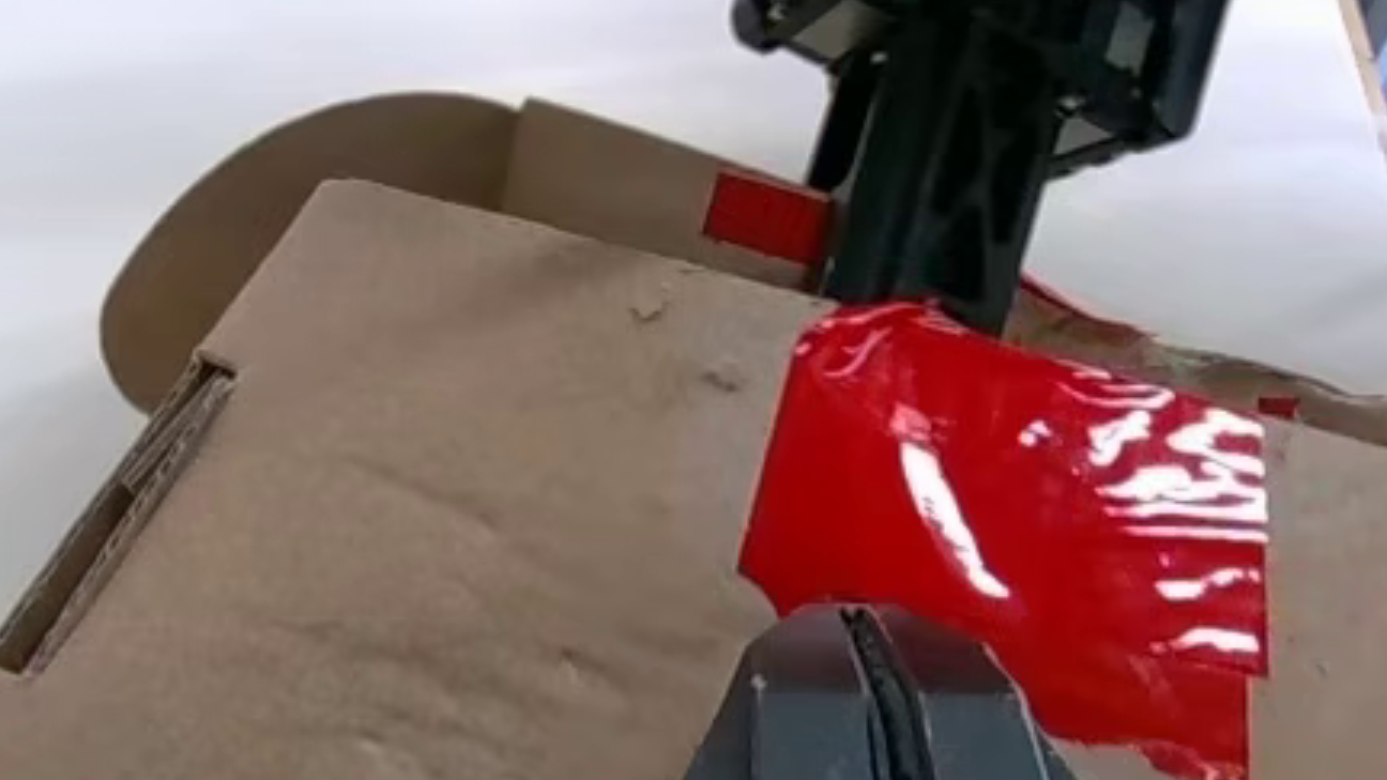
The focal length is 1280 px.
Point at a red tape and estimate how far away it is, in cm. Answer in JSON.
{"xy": [1067, 515], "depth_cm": 11.6}
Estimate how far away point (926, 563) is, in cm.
11.2
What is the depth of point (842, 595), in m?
0.11
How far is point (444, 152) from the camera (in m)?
0.17
